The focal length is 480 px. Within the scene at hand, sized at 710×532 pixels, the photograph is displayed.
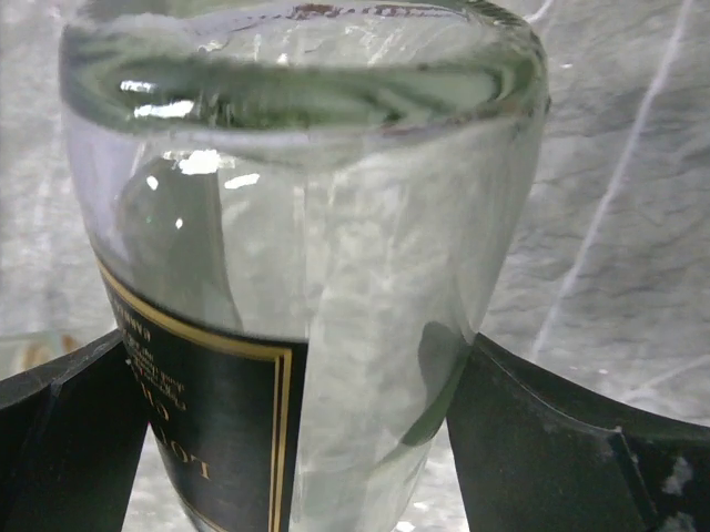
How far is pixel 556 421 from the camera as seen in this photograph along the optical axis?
74mm

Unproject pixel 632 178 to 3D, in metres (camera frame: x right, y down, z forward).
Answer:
(0.105, -0.033, 0.190)

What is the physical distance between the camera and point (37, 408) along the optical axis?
3.02 inches

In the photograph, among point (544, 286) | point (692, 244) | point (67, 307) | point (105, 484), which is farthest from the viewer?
point (67, 307)

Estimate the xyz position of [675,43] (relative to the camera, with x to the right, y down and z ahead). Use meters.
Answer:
(0.116, -0.081, 0.182)

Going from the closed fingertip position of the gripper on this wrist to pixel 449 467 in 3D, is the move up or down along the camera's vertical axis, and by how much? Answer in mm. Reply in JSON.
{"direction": "down", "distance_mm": 77}

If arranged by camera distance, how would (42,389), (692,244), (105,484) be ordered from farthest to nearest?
(692,244), (105,484), (42,389)

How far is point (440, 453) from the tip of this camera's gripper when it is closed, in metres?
0.12

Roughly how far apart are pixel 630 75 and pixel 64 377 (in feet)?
0.69

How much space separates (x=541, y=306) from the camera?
20.8cm

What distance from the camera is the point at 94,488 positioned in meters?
0.10

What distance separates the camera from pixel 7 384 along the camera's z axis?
0.09 meters

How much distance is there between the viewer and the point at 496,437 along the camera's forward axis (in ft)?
0.32

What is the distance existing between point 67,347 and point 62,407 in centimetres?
35.5

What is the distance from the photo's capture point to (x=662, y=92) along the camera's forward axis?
185mm

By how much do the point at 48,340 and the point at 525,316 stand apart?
14.75 inches

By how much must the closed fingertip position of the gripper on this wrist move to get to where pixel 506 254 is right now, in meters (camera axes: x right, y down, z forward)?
(0.083, -0.023, 0.066)

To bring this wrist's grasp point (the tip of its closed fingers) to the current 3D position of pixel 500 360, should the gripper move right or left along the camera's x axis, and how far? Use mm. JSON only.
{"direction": "right", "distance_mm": 48}

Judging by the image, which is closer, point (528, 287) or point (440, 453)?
point (528, 287)

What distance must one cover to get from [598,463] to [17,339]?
44.7 cm

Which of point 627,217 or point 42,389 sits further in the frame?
point 627,217

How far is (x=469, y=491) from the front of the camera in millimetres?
116

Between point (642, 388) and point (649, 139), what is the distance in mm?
94

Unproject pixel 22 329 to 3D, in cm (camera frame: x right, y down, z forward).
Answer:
(-32.4, 6.2, 44.2)

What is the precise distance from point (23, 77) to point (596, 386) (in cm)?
51.8

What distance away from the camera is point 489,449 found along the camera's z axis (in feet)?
0.34

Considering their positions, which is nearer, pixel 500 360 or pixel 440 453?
pixel 500 360
